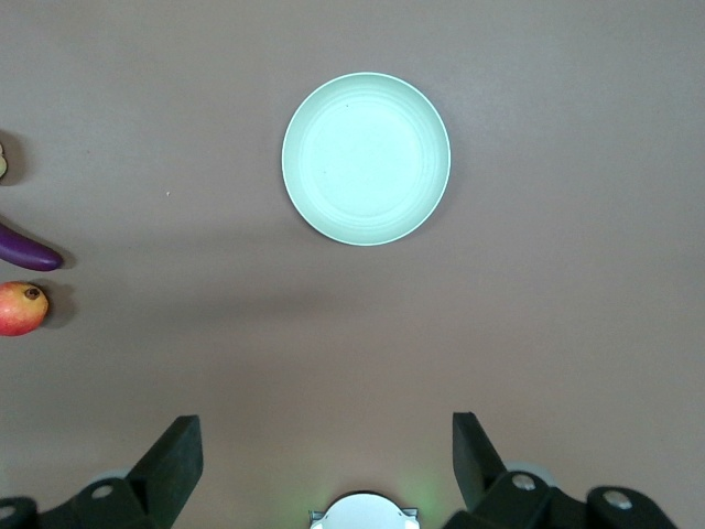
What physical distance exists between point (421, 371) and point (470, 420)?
0.540 m

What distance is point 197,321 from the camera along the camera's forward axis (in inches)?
25.68

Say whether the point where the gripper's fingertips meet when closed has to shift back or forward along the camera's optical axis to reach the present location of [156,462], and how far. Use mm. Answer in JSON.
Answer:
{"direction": "back", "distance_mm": 46}

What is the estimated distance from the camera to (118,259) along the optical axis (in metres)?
0.631

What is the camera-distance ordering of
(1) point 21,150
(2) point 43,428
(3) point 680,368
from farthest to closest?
(2) point 43,428, (3) point 680,368, (1) point 21,150

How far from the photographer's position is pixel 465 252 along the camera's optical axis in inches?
24.23

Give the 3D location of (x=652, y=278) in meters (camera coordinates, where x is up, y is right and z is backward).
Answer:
(-0.018, 0.435, -0.618)

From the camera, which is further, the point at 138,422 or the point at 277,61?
the point at 138,422

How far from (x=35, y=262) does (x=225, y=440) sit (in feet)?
1.286

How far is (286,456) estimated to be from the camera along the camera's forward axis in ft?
2.318

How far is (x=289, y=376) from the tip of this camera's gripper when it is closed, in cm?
52.8

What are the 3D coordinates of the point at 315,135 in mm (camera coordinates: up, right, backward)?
(176, -53, -573)

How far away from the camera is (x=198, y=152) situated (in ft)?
1.936

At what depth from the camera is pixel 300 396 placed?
2.227 feet

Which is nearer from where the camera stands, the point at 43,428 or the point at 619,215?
the point at 619,215

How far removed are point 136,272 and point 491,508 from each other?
65.2cm

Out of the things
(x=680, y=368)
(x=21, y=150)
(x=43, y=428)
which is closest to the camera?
(x=21, y=150)

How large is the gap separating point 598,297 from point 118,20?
30.19 inches

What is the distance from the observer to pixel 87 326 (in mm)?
659

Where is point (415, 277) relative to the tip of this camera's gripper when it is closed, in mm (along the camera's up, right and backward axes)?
(44, 100, -462)

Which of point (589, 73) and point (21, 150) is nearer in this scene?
point (589, 73)

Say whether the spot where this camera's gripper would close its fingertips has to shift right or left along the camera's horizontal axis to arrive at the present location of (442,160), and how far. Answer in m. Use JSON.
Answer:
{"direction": "right", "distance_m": 0.127}

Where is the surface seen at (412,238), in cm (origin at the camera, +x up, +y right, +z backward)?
(4.0, 8.2, -61.2)

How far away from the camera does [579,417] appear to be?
67.6 cm

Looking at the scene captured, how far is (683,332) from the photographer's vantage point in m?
0.637

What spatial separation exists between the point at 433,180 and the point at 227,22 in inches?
13.32

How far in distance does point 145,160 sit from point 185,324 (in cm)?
24.8
